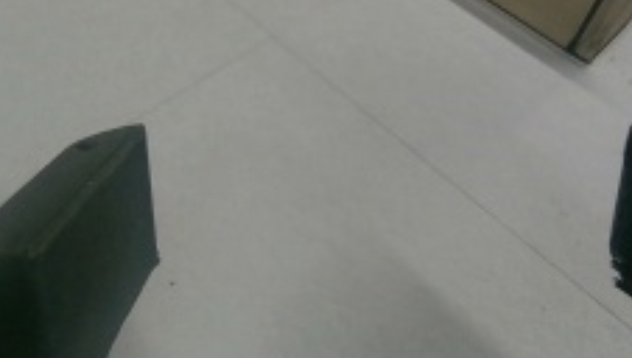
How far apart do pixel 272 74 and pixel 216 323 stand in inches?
2.81

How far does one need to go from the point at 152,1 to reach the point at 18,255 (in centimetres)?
13.5

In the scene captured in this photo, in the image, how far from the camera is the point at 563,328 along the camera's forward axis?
0.137m

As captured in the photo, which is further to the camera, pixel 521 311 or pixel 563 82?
pixel 563 82

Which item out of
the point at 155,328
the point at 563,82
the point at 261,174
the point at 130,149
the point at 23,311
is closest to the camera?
the point at 23,311

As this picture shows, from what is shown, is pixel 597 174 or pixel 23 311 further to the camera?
pixel 597 174

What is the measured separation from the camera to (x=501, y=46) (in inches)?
7.22

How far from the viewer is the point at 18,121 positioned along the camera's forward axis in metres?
0.156

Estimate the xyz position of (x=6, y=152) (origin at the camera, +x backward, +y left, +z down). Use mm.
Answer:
(-151, 76, -7)

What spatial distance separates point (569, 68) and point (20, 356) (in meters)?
0.165

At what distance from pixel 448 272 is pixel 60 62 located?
11.7 cm

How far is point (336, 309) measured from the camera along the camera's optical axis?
136 millimetres

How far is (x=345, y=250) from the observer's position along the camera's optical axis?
144mm

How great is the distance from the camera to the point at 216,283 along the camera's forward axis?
13.7 cm

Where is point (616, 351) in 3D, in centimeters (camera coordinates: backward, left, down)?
(-13.6, -6.6, 3.8)

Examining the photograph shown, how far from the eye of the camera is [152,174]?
150mm

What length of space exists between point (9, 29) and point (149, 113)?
5.2 cm

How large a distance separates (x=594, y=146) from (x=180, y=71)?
116 millimetres

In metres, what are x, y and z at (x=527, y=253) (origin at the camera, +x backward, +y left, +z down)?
(-0.147, -0.051, 0.018)

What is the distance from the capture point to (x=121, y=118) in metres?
0.158

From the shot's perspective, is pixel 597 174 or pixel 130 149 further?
pixel 597 174

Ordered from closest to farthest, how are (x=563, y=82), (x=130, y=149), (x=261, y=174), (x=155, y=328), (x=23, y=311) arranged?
(x=23, y=311) < (x=130, y=149) < (x=155, y=328) < (x=261, y=174) < (x=563, y=82)

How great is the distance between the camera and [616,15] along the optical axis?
0.175 meters
